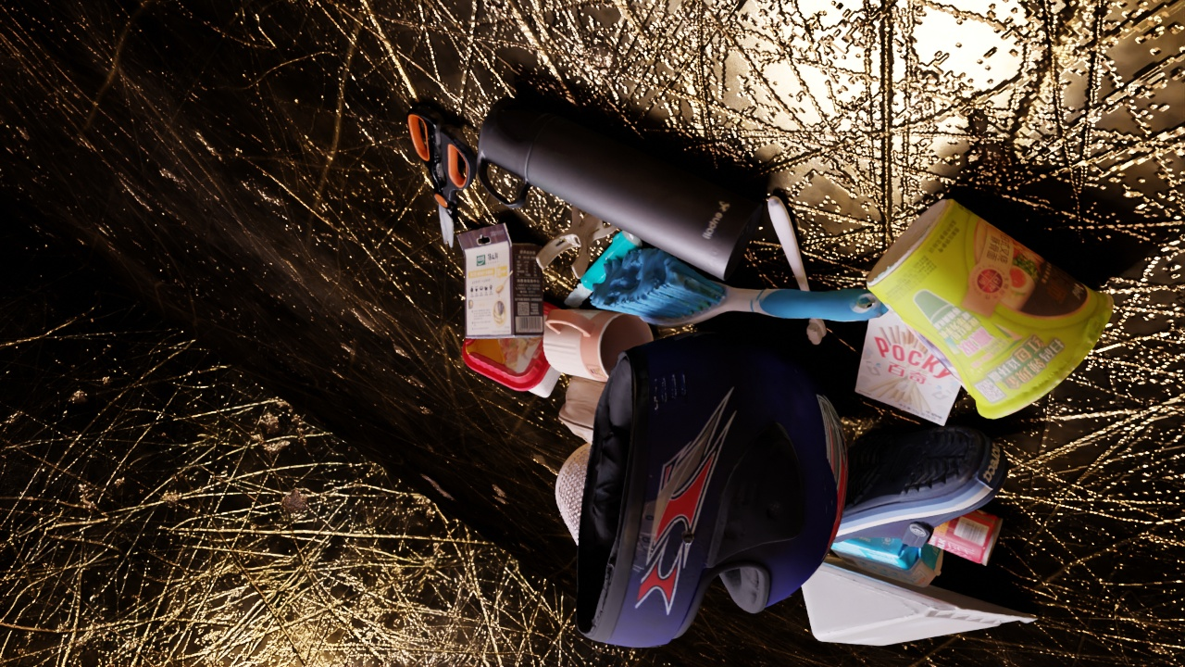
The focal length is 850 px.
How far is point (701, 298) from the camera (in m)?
0.734
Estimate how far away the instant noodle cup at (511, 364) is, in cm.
109.3
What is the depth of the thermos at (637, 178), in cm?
72.0
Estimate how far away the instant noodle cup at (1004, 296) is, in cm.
57.6
